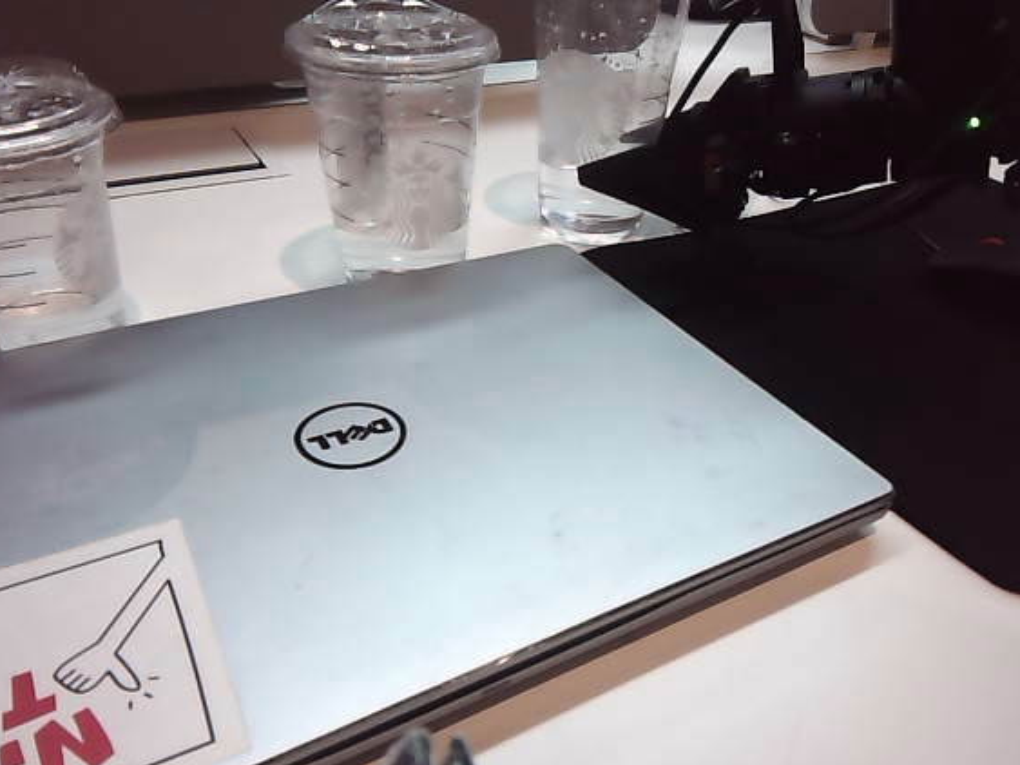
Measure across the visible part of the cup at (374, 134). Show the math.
True size ≈ 7.7 cm
Opposite edges: (319, 149), (478, 109)
Size in pixels = √((478 − 319)² + (149 − 109)²) = 164 px
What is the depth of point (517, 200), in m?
0.548
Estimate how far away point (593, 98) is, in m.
0.441
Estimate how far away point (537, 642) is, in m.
0.236
